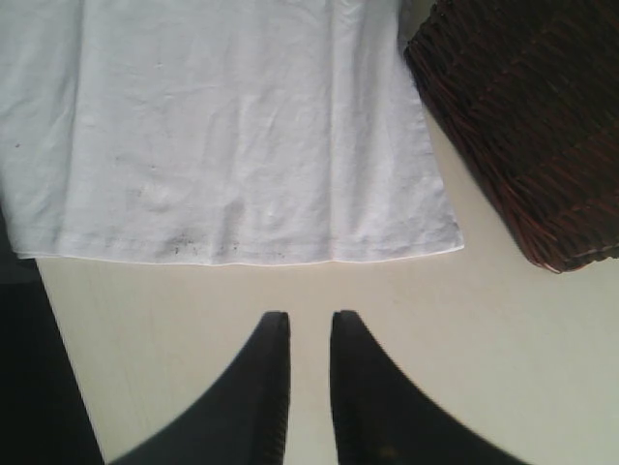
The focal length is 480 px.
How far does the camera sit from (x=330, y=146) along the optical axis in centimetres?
44.9

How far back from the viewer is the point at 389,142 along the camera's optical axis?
462 mm

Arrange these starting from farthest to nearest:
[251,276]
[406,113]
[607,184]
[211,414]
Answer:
[406,113] > [251,276] > [607,184] > [211,414]

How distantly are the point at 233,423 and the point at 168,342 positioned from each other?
12.45 inches

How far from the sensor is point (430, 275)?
429 millimetres

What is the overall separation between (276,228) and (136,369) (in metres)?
0.15

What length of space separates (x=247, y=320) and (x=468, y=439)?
328 mm

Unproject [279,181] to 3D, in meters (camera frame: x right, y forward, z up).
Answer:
(-0.026, 0.429, 0.029)

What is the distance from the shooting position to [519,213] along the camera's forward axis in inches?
16.82

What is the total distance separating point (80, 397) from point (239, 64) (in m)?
0.31

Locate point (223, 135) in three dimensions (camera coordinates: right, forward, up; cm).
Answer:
(-7.6, 43.3, 7.1)

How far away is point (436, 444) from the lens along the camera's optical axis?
6.5 centimetres

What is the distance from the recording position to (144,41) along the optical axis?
44.1 centimetres

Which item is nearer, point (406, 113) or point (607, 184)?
point (607, 184)

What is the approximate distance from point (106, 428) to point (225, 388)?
0.31 m

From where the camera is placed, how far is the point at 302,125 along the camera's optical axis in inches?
17.76

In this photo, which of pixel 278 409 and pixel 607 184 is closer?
pixel 278 409

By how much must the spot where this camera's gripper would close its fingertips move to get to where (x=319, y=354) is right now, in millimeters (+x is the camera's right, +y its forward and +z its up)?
(8, 265, -79)

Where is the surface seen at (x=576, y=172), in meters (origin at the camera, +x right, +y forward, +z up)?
(0.192, 0.343, 0.029)

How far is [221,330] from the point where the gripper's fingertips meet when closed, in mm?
271

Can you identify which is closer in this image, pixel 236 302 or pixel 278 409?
pixel 278 409

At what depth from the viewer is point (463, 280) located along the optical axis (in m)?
0.43

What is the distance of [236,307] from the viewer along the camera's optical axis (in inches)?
15.11

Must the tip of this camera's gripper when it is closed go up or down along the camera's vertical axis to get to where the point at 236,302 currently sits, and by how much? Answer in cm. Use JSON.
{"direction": "down", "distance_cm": 3.8}

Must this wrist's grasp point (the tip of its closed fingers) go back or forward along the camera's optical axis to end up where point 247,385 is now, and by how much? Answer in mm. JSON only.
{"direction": "back", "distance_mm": 38}

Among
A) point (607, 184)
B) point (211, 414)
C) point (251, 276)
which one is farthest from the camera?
point (251, 276)

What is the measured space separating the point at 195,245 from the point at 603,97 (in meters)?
0.31
